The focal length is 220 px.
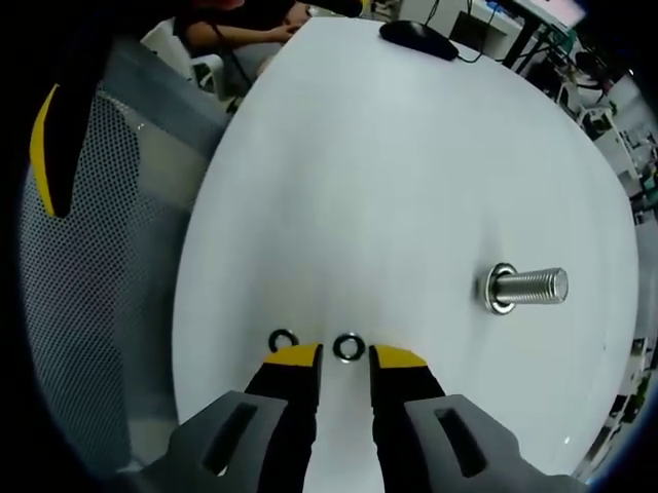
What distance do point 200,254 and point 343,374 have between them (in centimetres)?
12.6

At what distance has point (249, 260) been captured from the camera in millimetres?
133

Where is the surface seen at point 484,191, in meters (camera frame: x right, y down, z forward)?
(0.120, -0.048, 0.143)

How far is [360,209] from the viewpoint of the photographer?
13.9 cm

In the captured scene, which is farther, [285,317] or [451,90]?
[451,90]

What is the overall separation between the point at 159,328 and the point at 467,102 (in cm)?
36.6

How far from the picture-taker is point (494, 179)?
146 mm

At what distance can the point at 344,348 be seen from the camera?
124 mm

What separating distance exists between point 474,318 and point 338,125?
0.18 metres

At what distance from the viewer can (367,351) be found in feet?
0.41

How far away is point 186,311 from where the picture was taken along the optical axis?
12.7 centimetres

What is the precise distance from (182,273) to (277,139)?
0.12 m

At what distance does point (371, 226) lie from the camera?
13.7 cm

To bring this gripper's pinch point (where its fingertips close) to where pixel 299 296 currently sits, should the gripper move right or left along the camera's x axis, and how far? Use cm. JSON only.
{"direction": "left", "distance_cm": 2.7}

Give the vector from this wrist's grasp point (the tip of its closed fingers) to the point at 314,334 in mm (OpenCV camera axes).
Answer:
(-18, -11, 0)

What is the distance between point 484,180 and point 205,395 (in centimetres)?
28.2

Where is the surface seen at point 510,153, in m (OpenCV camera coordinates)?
(0.176, -0.099, 0.152)

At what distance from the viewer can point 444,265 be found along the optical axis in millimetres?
133

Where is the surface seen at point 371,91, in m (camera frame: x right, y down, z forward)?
(0.032, -0.146, 0.160)

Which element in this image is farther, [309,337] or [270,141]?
[270,141]

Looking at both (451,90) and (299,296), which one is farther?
(451,90)

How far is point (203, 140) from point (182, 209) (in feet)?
0.21

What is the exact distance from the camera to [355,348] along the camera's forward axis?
0.407 feet

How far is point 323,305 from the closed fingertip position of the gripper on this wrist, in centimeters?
3.2

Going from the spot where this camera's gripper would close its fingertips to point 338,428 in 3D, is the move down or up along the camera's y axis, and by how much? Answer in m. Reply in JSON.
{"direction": "down", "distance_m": 0.061}
